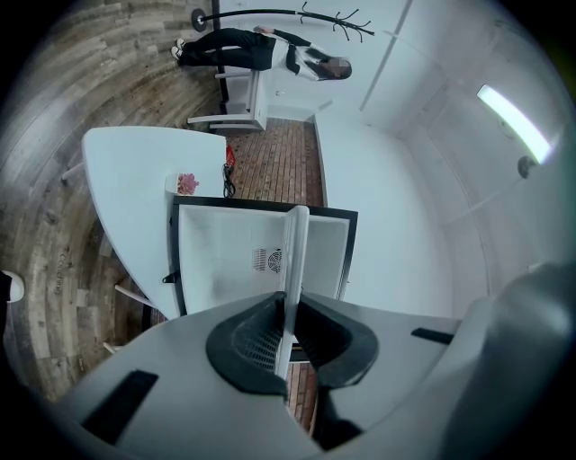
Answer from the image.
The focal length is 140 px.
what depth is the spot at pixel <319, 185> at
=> Its depth is about 128 cm.
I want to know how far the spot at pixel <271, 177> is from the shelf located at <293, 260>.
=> Just about 127 cm.
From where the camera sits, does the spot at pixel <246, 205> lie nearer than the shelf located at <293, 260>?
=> Nope
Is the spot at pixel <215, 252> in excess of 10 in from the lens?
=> Yep
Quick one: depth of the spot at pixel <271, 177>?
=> Looks like 124 cm.
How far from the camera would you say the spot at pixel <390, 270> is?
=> The spot at pixel <390, 270> sits about 92 cm away.
